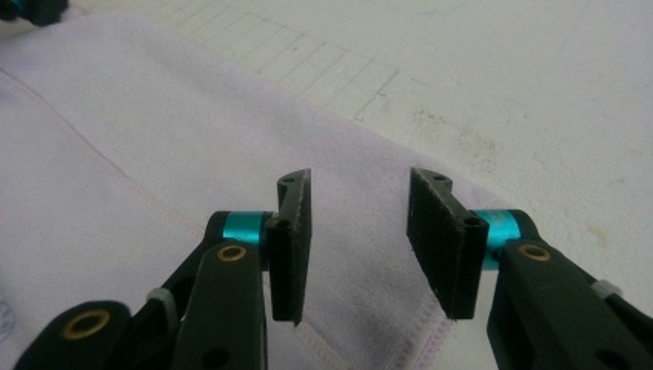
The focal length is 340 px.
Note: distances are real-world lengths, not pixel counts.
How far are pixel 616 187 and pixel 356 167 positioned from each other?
0.118 metres

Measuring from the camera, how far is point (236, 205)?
163 mm

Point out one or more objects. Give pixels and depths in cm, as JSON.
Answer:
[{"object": "towel", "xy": [153, 139], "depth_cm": 19.3}]

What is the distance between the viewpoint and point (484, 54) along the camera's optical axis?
206 mm

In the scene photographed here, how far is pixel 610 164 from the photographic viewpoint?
0.514ft

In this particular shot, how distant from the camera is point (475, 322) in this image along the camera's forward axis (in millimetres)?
125

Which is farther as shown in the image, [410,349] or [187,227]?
[187,227]

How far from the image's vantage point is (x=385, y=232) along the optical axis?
0.486ft

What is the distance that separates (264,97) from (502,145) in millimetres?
136

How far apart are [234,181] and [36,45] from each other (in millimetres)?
232

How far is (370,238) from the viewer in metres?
0.147

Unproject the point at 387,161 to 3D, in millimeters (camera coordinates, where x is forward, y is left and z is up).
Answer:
(168, -31, 12)

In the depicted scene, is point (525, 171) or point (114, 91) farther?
point (114, 91)

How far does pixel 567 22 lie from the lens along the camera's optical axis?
0.216 m

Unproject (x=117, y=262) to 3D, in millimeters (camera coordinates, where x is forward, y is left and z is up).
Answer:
(151, 95, -35)

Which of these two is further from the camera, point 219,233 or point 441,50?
point 441,50

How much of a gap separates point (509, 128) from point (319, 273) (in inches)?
4.84

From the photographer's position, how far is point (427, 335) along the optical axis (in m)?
0.124
